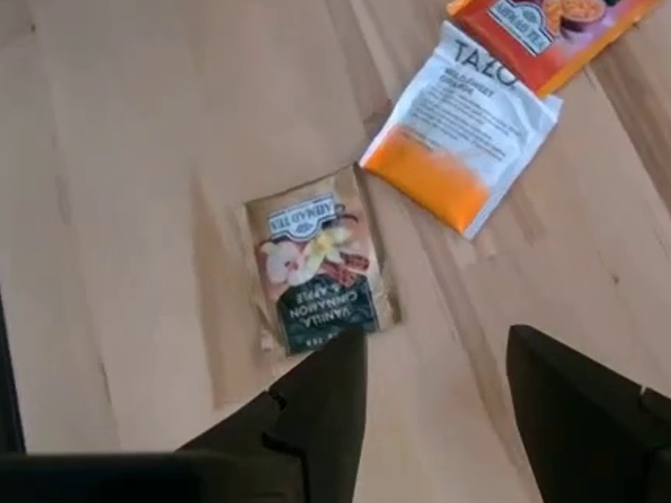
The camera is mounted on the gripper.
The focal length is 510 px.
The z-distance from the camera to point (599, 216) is 0.200 m.
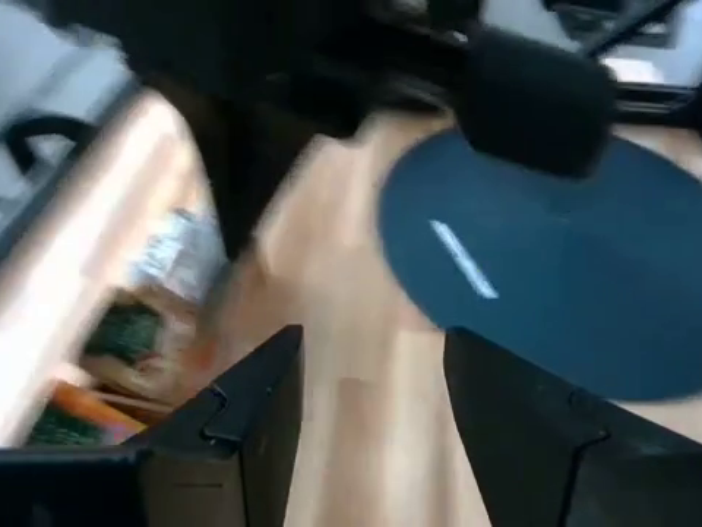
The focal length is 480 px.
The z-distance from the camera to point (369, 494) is 0.316 m.
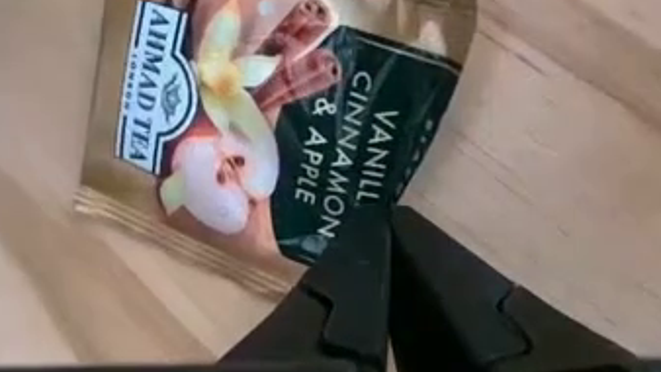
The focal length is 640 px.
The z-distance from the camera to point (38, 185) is 0.137 m.
